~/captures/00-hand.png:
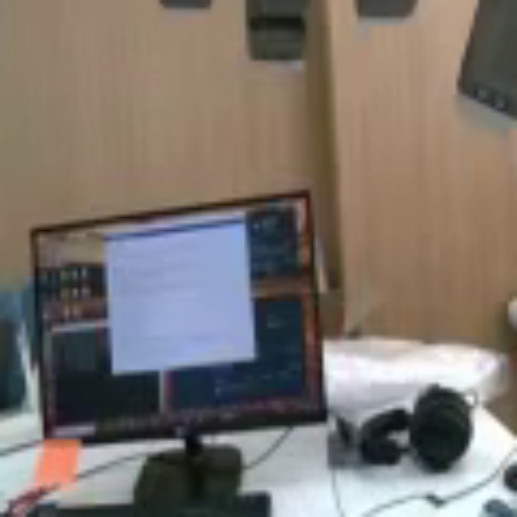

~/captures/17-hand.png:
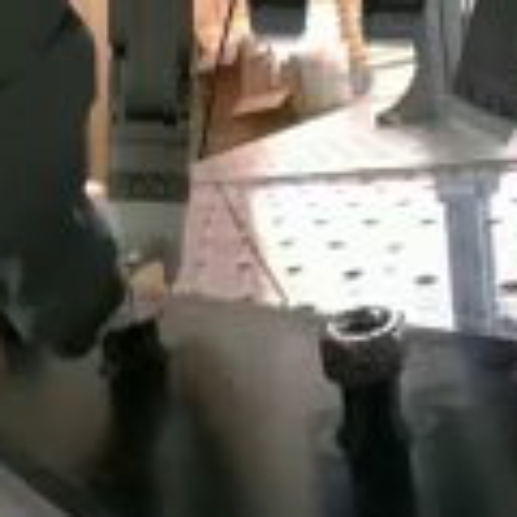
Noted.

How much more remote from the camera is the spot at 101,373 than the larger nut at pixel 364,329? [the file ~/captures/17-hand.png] roughly 4.7 centimeters
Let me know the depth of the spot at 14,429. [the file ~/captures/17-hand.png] roughly 12.3 centimeters
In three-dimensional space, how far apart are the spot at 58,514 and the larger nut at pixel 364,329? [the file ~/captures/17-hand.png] roughly 6.0 centimeters
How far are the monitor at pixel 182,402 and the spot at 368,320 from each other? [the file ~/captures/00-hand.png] roughly 164.7 centimeters
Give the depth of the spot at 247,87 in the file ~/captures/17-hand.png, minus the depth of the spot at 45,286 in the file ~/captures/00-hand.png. 217.7 centimeters
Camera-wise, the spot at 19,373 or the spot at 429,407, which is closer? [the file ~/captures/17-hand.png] the spot at 429,407
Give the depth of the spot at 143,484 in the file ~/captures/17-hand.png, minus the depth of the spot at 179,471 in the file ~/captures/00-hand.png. -104.0 centimeters
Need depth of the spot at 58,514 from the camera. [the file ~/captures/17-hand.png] roughly 10.6 centimeters
